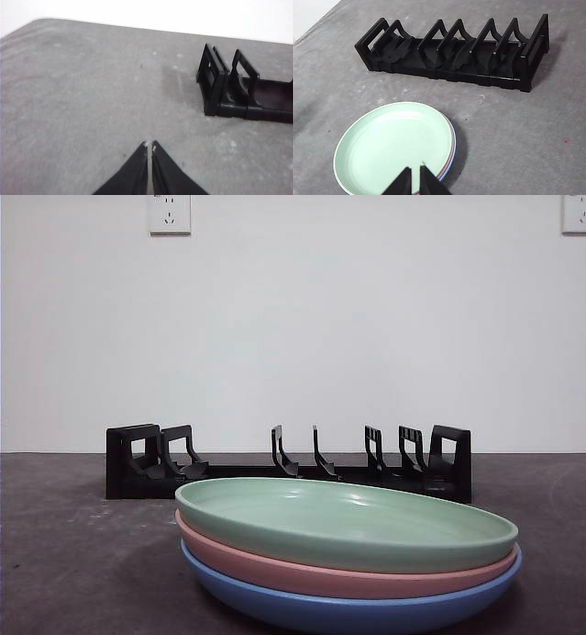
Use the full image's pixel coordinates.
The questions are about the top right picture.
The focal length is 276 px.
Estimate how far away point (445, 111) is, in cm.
52.0
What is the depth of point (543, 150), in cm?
39.9
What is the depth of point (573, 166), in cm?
36.9
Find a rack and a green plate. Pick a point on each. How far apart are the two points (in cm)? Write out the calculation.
Rack: pixel (455, 53), depth ≈ 59.0 cm
Green plate: pixel (391, 147), depth ≈ 49.0 cm
Gap in the image plane ≈ 22.7 cm
Depth gap = 59.0 - 49.0 = 10.0 cm
Total distance = √(gap in the image plane² + depth gap²) = √(22.7² + 10.0²) = 24.8 cm
